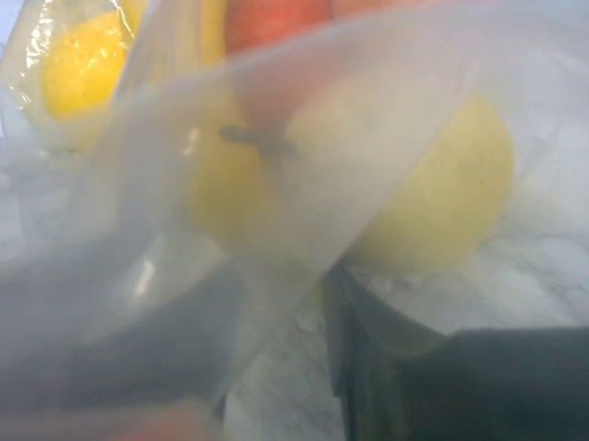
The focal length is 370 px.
1. How far back from the lens is pixel 277,426?
approx. 15.8 cm
2. Give the depth of pixel 511,104 relative to the camera.
approx. 17.6 cm
3. Identify the one closer to the camera: pixel 77,243 or pixel 534,289.
pixel 534,289
